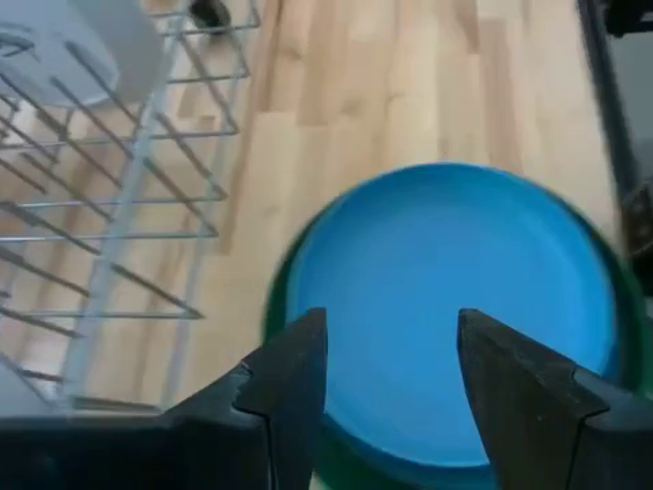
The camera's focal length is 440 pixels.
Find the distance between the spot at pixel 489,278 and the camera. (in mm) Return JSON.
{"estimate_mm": 292}
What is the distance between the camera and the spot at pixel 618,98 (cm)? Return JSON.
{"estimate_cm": 36.9}
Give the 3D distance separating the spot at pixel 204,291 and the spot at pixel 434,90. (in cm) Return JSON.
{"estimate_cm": 27.8}
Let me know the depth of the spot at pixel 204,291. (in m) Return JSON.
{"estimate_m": 0.377}
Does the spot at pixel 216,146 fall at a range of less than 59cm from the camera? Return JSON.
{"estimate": true}
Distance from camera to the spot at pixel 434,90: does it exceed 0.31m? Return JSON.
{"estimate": true}
